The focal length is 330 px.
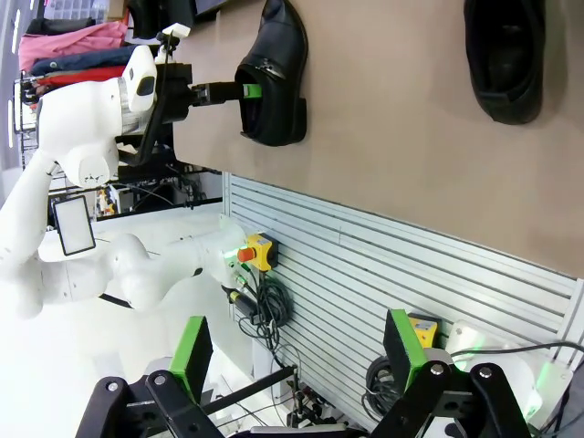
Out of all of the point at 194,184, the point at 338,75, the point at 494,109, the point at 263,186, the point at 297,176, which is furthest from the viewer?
the point at 194,184

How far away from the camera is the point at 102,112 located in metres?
0.367

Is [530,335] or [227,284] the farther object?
[227,284]

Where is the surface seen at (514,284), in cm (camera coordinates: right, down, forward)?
(34.4, 8.9, 41.9)

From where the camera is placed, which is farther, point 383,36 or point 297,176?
point 297,176

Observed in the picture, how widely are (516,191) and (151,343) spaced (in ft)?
5.953

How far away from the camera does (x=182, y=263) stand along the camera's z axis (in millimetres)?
892

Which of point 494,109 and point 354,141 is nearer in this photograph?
point 494,109

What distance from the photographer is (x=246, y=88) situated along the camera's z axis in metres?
0.481

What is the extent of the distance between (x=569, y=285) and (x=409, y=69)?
1.234 feet

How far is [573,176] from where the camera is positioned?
23.7cm

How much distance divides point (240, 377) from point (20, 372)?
1115 mm

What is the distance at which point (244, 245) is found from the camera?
3.175 feet

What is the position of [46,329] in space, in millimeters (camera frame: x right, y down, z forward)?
(-1160, 497, 1224)

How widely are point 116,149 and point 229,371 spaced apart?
94.6 cm

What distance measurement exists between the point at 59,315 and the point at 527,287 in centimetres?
175.3

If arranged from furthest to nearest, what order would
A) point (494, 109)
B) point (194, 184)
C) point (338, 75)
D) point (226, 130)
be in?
point (194, 184) > point (226, 130) > point (338, 75) > point (494, 109)

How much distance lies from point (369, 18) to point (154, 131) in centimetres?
33.5

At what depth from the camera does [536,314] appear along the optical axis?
390 mm

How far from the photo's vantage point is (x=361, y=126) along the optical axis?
1.445 feet

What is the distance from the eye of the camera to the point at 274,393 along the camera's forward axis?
3.018 ft

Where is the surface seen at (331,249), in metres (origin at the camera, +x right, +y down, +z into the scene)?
(0.094, 0.053, 0.733)

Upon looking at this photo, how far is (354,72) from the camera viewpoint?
0.427 metres
